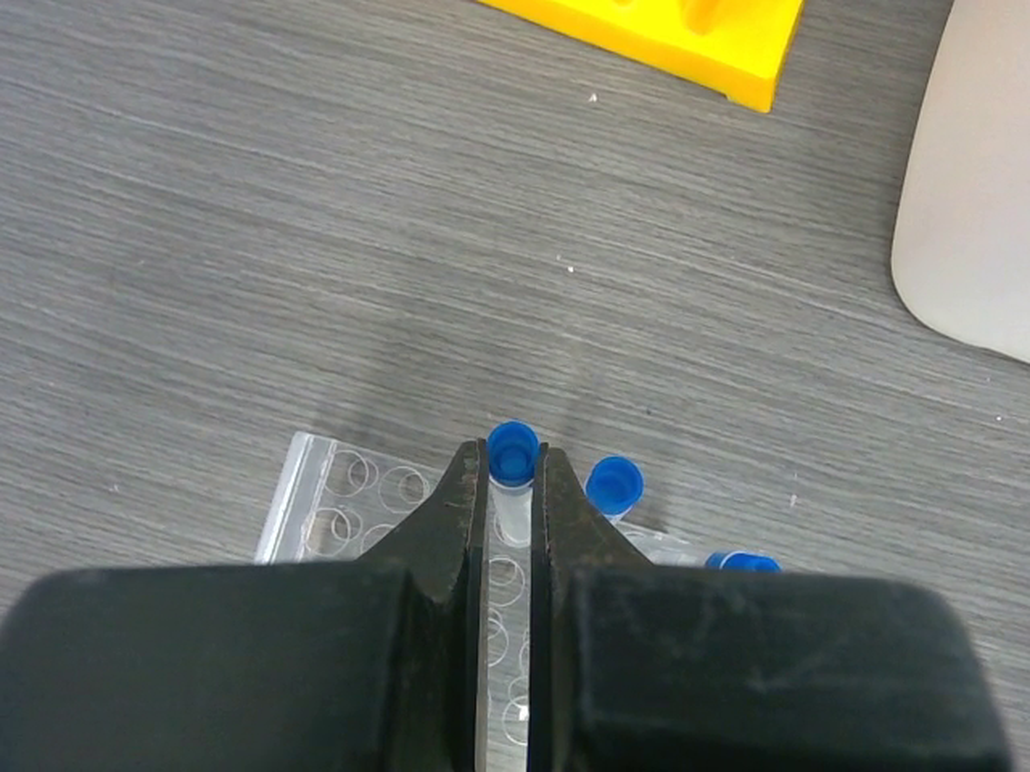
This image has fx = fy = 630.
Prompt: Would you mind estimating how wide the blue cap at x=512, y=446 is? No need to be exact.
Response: 0.01 metres

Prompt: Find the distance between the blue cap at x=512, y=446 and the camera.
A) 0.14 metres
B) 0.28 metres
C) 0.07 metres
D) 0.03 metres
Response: A)

